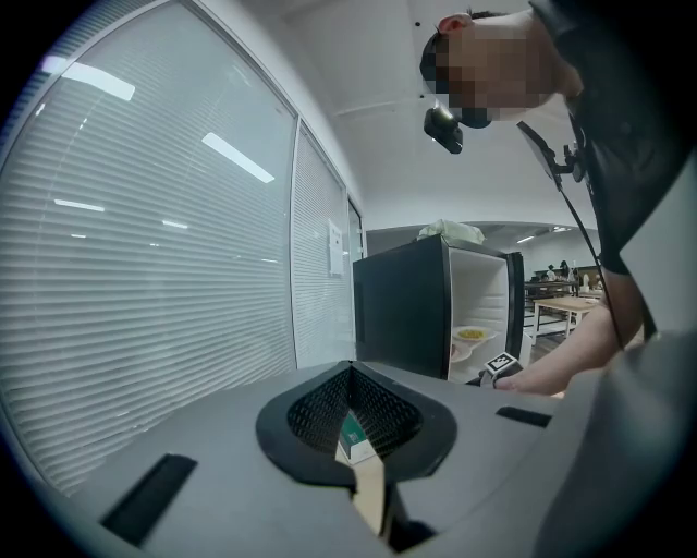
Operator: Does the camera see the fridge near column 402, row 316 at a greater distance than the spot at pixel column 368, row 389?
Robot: yes
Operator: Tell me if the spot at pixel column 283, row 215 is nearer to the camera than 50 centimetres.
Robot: no
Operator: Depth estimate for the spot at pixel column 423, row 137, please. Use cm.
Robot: It's about 201.9 centimetres away.
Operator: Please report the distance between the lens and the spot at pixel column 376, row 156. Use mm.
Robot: I'd estimate 2504 millimetres.
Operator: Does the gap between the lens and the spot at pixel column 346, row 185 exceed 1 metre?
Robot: yes
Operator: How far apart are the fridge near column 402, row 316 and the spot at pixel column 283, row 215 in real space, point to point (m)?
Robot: I'd say 0.791 metres.
